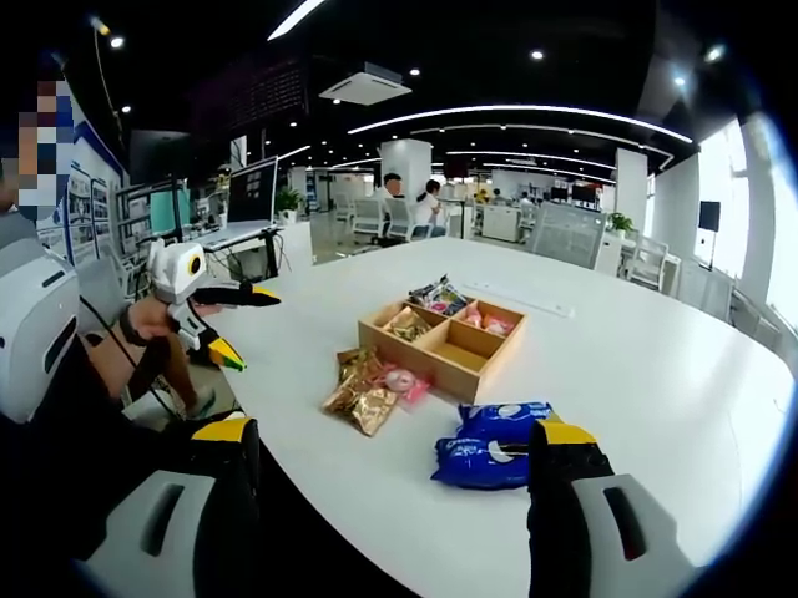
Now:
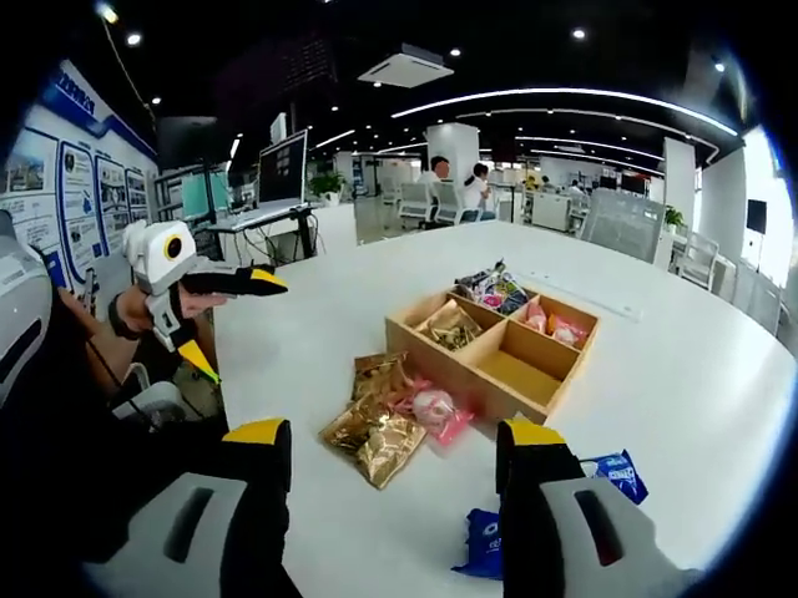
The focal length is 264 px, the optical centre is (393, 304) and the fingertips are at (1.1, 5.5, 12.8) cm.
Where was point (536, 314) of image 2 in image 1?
[473, 314]
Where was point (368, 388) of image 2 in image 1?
[351, 371]
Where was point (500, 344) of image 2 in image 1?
[446, 337]
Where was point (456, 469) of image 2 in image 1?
[421, 418]
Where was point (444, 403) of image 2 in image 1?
[407, 377]
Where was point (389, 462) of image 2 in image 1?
[374, 418]
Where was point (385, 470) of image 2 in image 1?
[372, 423]
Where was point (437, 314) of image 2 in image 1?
[396, 317]
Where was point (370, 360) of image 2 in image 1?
[349, 353]
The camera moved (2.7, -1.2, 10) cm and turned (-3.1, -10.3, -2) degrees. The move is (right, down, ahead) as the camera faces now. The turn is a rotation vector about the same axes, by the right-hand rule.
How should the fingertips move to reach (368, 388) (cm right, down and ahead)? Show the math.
In image 1: (351, 371)
Lens distortion: small
Corrected for the turn = (351, 371) rotated by (3.1, 10.3, 2) degrees = (397, 355)
Disparity in y = 355 − 388 = -33 px
Pixels from centre = 355 − 304 = 51 px
Depth = (focal length × move down − pixels from centre × move ahead) / disparity = (264 × (-1.2) − 51 × 10) / (-33) = (-316.8 − 510) / (-33) = -826.8 / (-33) = 25.1 cm
Right of the camera ≈ -2.5 cm
Down from the camera ≈ 8.3 cm
From the fingertips = (right, down, depth) − fingertips = (-2.5, 8.3, 25.1) − (1.1, 5.5, 12.8) = (-3.6, 2.8, 12.3) cm
Between the fingers? no
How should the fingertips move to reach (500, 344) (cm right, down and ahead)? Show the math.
In image 1: (446, 337)
Lens distortion: too large to triangulate
Estimated depth ≈ 29.3 cm
Right of the camera ≈ 12.7 cm
Down from the camera ≈ 4.8 cm
From the fingertips = (right, down, depth) − fingertips = (12.7, 4.8, 29.3) − (1.1, 5.5, 12.8) = (11.6, -0.7, 16.5) cm
Between the fingers? no
